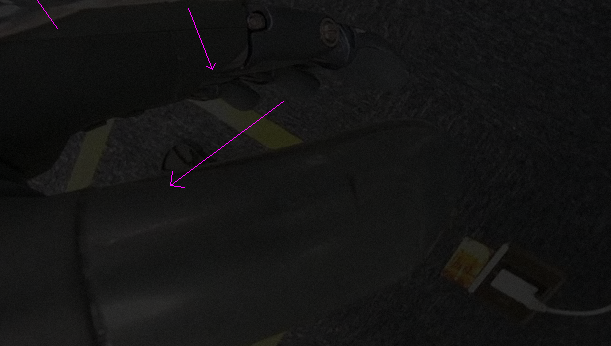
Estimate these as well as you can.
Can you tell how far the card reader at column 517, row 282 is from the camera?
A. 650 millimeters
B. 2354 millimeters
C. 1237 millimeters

A.

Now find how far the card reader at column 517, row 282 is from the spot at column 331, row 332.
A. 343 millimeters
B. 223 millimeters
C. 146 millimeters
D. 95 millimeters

A.

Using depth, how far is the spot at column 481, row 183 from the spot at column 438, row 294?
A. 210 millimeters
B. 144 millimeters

A.

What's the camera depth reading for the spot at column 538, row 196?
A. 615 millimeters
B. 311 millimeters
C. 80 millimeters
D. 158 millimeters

A.

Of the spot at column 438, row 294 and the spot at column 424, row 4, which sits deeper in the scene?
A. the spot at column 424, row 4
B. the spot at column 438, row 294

B.

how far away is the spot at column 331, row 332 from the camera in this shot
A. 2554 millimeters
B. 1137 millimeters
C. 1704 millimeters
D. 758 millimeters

D.

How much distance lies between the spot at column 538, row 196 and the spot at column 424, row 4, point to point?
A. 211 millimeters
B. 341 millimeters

B.

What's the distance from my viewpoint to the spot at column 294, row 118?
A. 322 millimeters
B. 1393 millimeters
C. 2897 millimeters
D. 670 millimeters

D.

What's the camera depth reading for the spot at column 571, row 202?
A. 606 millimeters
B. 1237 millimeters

A.

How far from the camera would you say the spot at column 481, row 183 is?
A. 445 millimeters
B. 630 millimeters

B.

